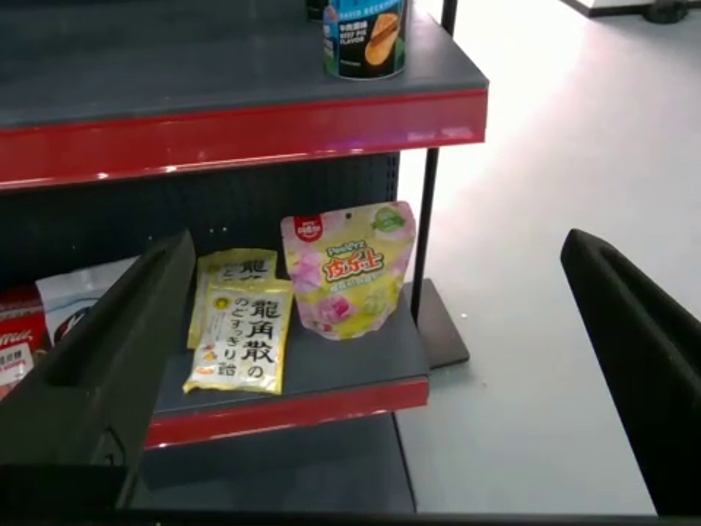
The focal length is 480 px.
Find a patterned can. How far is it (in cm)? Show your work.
Position in the image: (364, 22)
Edges: (324, 39), (405, 39)
Span in pixels = 405 − 324 = 81 px
Actual span ≈ 6.0 cm
Depth = focal length × actual span ÷ span in pixels = 480 × 6.0 ÷ 81 = 35.6 cm
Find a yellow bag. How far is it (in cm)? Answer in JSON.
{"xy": [241, 263], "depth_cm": 81.2}
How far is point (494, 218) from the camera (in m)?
1.67
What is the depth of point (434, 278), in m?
1.49
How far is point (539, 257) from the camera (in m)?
1.55
